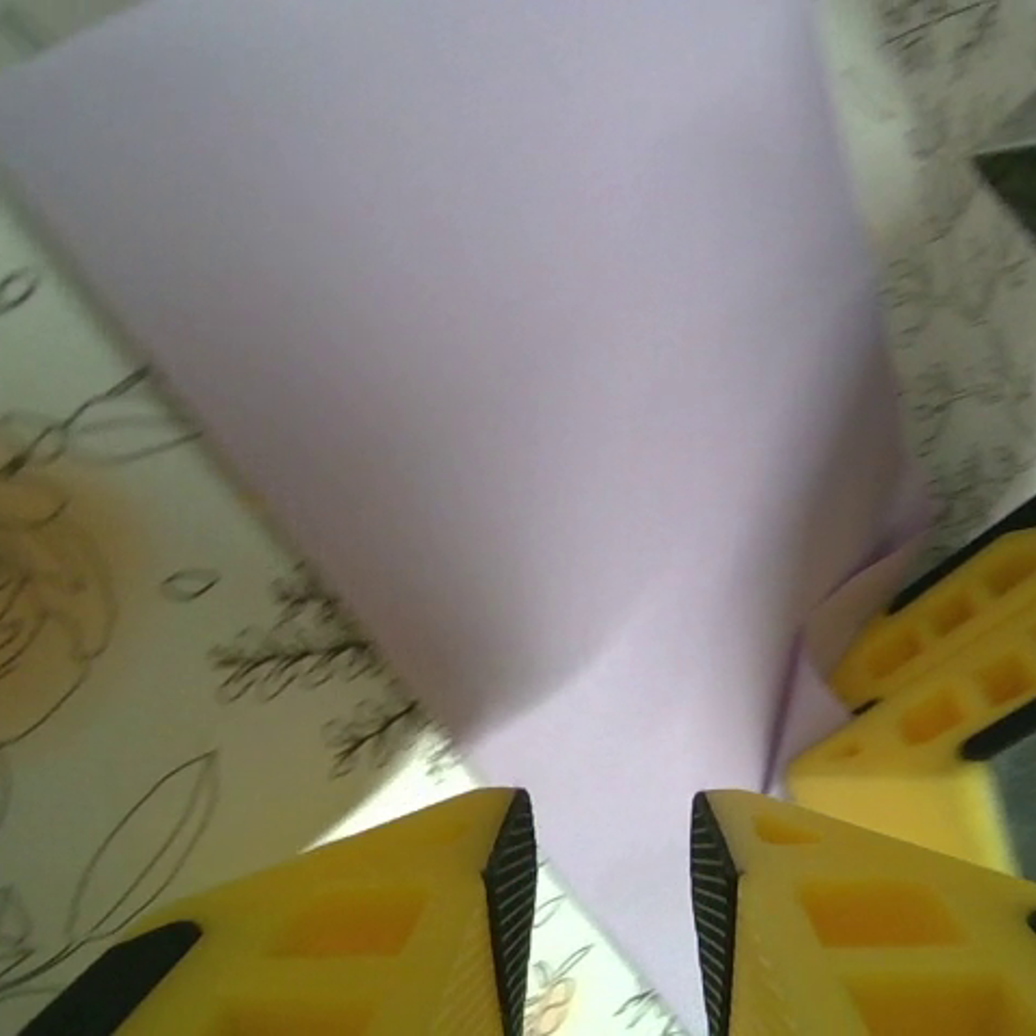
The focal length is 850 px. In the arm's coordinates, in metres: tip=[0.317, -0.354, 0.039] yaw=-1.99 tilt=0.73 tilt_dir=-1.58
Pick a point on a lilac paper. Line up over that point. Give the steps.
Lilac paper: pixel (496, 277)
Spot straight below the gripper: (502, 755)
Offset right in the picture ~ 0.000 m
Offset up in the picture ~ 0.061 m
Picture right, in the arm's axes = (cos(yaw), sin(yaw)) = (cos(-1.99), sin(-1.99)) = (-0.407, -0.913)
Picture up, in the arm's axes = (-sin(yaw), cos(yaw)) = (0.913, -0.407)
Move = offset right * picture right + offset up * picture up = 0.000 * (-0.407, -0.913) + 0.061 * (0.913, -0.407) = (0.056, -0.025) m
Goal = tip + move = (0.317, -0.354) + (0.056, -0.025) = (0.373, -0.379) m
Length of the move = sqrt(0.056**2 + (-0.025)**2) = 0.061 m
Lined up before moving (within 0.02 m)? 0.061 >= 0.02, so no
